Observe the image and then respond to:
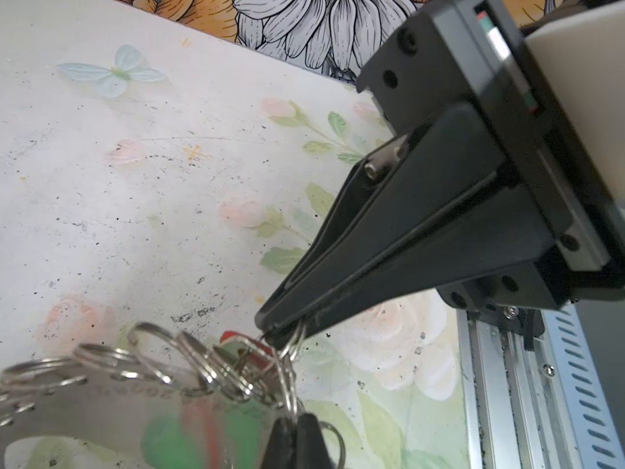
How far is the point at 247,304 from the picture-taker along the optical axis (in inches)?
12.11

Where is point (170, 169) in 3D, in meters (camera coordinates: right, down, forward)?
(-0.141, -0.061, 0.376)

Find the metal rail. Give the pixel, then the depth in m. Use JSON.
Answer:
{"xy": [537, 425], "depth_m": 0.314}

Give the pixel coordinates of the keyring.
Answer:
(91, 409)

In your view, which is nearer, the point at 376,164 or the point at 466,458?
the point at 376,164

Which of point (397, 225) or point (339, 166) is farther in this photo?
point (339, 166)

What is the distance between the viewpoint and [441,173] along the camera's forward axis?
0.105 metres

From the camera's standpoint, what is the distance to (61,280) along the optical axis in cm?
27.8

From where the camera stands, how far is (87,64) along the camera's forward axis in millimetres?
449

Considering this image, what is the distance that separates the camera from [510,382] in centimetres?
34.1

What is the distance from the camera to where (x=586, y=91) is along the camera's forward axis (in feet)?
0.339

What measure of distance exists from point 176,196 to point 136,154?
0.216 feet

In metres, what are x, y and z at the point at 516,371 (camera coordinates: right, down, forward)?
(0.171, 0.107, 0.341)

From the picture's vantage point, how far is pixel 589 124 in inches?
4.24

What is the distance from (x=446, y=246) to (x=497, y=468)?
0.820 feet

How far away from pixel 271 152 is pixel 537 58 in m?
0.344

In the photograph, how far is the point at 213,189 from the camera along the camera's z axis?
37.5cm

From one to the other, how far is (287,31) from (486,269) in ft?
2.026

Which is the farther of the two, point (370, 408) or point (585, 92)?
point (370, 408)
